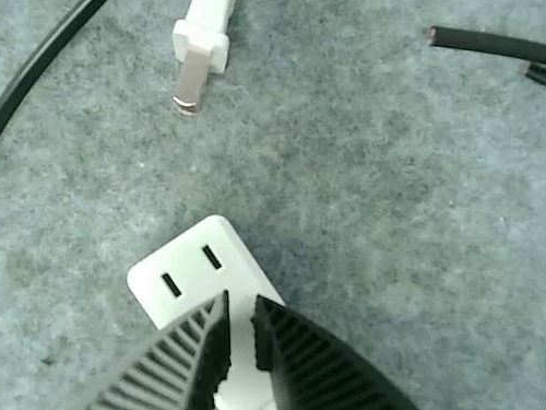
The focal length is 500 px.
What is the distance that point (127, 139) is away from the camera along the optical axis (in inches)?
4.88

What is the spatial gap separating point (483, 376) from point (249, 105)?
8.9 centimetres

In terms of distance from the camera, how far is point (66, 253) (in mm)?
122

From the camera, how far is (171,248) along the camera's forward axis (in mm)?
113

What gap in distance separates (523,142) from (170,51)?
3.63 inches

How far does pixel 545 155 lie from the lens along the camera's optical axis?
0.127 meters

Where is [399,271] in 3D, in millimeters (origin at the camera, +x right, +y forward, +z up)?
(31, 124, -17)

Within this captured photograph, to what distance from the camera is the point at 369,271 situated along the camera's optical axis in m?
0.123

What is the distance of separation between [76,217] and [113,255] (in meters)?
0.013

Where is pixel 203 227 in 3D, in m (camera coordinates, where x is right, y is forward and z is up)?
(-0.016, 0.114, -0.005)

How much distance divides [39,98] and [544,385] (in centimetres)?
14.4

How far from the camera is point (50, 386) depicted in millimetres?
121

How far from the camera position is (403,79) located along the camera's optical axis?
127 millimetres

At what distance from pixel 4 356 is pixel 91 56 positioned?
7.7cm

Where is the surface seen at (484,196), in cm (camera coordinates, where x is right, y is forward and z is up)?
(5.3, 12.6, 0.2)

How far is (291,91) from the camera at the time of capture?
126 mm

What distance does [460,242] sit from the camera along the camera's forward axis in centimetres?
12.5

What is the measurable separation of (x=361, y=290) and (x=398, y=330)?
0.013 metres
